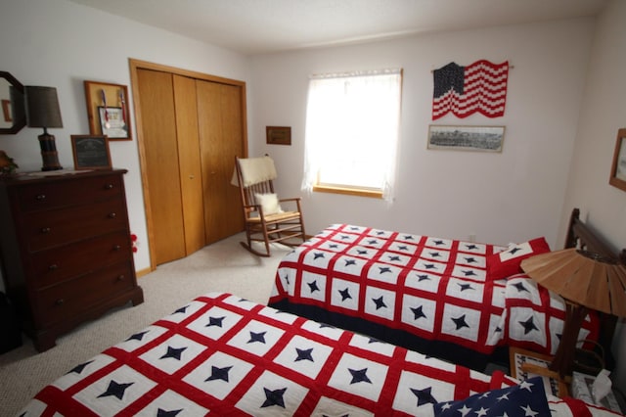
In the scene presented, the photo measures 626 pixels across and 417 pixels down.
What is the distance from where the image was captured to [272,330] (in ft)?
5.24

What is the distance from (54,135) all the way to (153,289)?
1.54m

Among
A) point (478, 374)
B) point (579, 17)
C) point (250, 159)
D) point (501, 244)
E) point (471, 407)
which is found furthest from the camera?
point (250, 159)

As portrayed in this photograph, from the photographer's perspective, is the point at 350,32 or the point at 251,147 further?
the point at 251,147

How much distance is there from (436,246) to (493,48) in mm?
2010

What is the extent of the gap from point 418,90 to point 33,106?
132 inches

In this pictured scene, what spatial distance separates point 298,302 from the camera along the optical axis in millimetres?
2439

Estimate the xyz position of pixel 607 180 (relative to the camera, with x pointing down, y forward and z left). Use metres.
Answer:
(-0.18, 2.06, -1.86)

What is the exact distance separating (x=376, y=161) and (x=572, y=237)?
208 cm

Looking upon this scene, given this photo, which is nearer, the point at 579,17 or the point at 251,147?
the point at 579,17

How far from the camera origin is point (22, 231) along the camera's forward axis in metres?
2.07

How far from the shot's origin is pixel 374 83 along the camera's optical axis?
12.2ft

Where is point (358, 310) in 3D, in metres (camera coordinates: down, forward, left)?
(0.70, 2.23, -0.31)

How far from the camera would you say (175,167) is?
3.63 meters

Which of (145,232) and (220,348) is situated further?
(145,232)

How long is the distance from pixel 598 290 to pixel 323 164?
10.9 ft

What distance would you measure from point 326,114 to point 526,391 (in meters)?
3.63

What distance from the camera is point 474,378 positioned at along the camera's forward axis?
1.30 metres

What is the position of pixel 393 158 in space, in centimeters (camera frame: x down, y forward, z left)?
(-58, 374, -93)

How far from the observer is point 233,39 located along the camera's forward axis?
3.63 m

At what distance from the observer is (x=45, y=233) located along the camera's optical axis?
218 cm

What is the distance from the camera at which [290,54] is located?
4172 mm

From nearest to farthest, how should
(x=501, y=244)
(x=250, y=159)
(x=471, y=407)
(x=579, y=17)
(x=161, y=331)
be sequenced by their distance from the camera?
(x=471, y=407)
(x=161, y=331)
(x=579, y=17)
(x=501, y=244)
(x=250, y=159)
